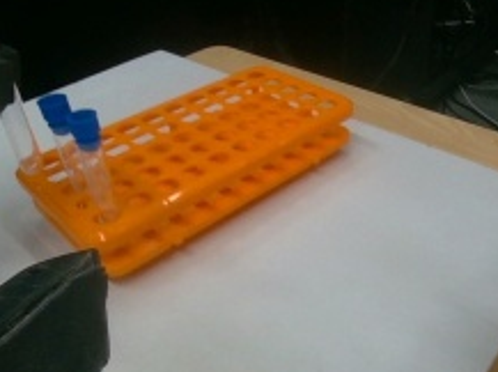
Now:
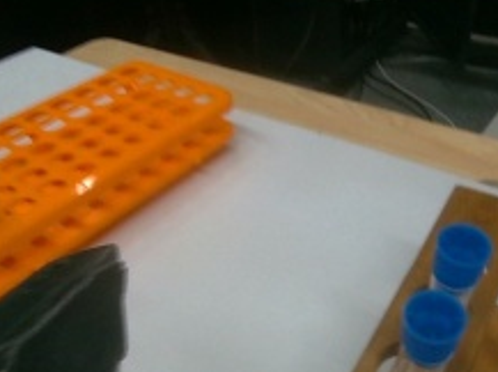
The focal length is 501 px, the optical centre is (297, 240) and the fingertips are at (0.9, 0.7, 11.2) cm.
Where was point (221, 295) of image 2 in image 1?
[338, 284]
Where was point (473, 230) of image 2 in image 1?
out of view
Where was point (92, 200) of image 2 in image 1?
[224, 188]
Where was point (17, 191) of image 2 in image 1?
[160, 173]
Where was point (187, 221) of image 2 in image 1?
[303, 215]
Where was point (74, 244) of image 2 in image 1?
[205, 225]
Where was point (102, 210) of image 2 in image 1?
[231, 197]
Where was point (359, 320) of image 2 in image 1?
[475, 322]
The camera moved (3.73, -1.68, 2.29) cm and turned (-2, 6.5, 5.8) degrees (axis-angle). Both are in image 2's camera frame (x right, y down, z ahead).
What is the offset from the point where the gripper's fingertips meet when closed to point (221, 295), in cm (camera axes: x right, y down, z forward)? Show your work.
Match in image 1: (338, 284)
Lens distortion: small
With the camera's turn undone = (338, 284) rotated by (2, -6.5, -5.8) degrees = (284, 265)
Disparity in x = 284 - 221 = 63 px
Pixels from centre = 284 - 297 = -13 px
Depth = (focal length * move right - pixels from centre * move ahead) / disparity = (501 * 3.73 - (-13) * 2.29) / 63 = (1868.73 - (-29.77)) / 63 = 1898.5 / 63 = 30.1 cm
Right of the camera = (x - centre x) * depth / focal length = (221 - 297) * 30.1 / 501 = -4.6 cm
Down from the camera = (y - centre y) * depth / focal length = (295 - 240) * 30.1 / 501 = 3.3 cm
From the fingertips = (right, down, depth) - fingertips = (-4.6, 3.3, 30.1) - (0.9, 0.7, 11.2) = (-5.5, 2.6, 18.9) cm
Would the fingertips close on that exact spot? no
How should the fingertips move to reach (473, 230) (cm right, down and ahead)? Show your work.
Match in image 1: out of view, so can't triangulate
Depth by eye ~ 15.2 cm
Right of the camera = (x - centre x) * depth / focal length = (473 - 297) * 15.2 / 501 = 5.3 cm
Down from the camera = (y - centre y) * depth / focal length = (230 - 240) * 15.2 / 501 = -0.3 cm
From the fingertips = (right, down, depth) - fingertips = (5.3, -0.3, 15.2) - (0.9, 0.7, 11.2) = (4.4, -1.0, 4.0) cm
Would the fingertips close on that exact spot? no
